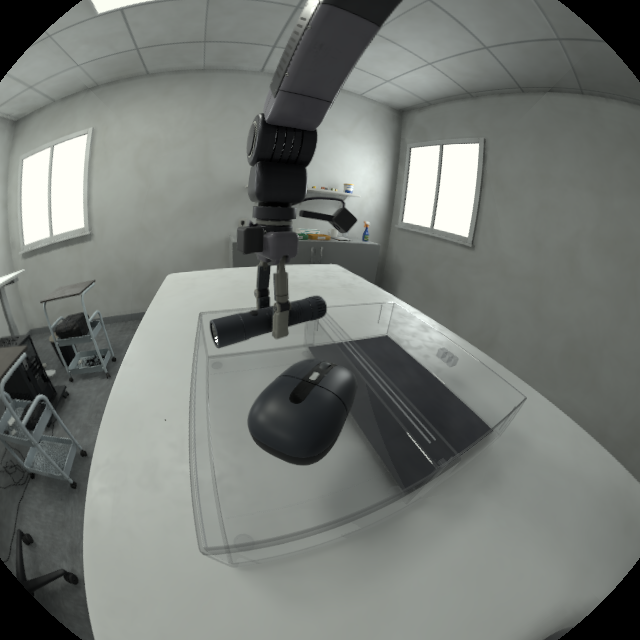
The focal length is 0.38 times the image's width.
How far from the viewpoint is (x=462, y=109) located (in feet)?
4.912

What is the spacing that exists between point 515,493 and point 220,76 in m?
3.129

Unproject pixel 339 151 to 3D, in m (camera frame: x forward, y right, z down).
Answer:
(2.246, 0.220, -1.900)

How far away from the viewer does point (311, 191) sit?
2.297m

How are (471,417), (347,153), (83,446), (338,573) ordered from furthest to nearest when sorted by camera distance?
(347,153), (83,446), (471,417), (338,573)

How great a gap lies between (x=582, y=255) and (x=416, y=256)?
1.888 m

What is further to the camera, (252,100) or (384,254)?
(384,254)

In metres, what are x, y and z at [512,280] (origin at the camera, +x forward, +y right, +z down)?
(1.596, 1.666, -0.342)

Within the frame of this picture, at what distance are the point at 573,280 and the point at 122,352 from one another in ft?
12.228

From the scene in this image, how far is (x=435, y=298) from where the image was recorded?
8.112ft

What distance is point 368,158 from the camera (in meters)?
2.405

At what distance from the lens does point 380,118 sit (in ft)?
7.171

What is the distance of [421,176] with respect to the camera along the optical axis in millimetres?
2292

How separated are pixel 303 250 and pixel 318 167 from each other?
3.448ft

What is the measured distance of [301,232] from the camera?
92.84 inches

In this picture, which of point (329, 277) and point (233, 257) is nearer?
point (329, 277)

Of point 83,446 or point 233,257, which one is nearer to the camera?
point 83,446

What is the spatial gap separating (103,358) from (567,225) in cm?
380.3

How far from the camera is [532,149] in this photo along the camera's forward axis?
41.85 inches

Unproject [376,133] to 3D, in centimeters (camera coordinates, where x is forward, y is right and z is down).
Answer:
(227.4, 69.3, -228.9)

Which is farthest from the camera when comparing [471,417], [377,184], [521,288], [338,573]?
[377,184]

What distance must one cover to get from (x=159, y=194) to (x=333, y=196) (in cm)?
186.6

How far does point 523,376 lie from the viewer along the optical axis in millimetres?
1541
